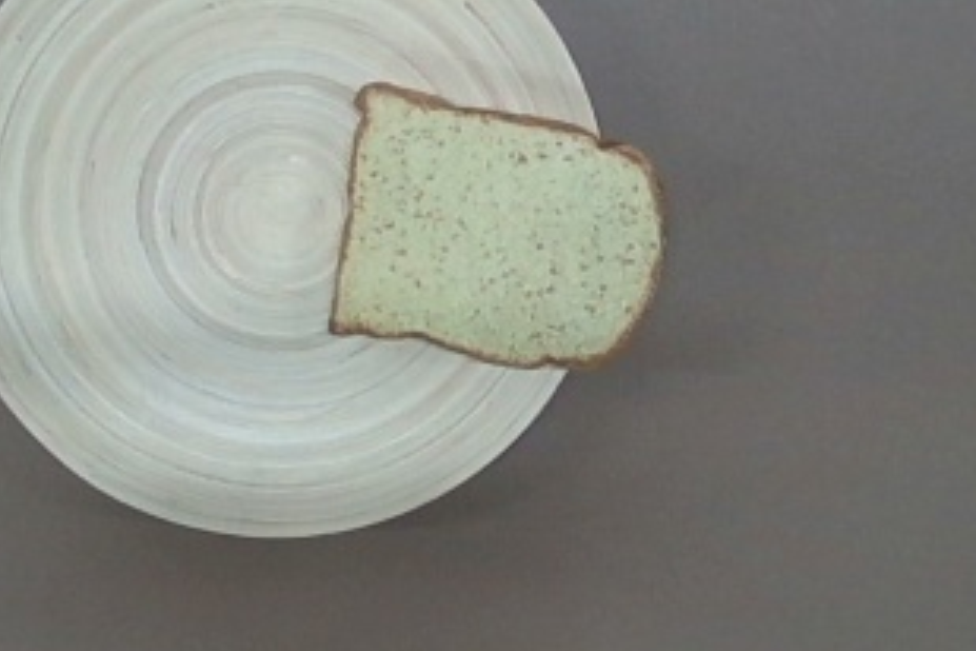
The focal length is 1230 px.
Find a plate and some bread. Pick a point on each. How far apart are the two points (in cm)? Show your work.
Plate: at (143, 156), depth ≈ 56.7 cm
Bread: at (500, 235), depth ≈ 53.9 cm
Gap in the image plane ≈ 16.7 cm
Depth gap = 56.7 - 53.9 = 2.8 cm
Total distance = sqrt(gap in the image plane^2 + depth gap^2) = sqrt(16.7^2 + 2.8^2) = 16.9 cm
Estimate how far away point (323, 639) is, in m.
0.635
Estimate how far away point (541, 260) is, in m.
0.536
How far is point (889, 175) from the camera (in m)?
0.584
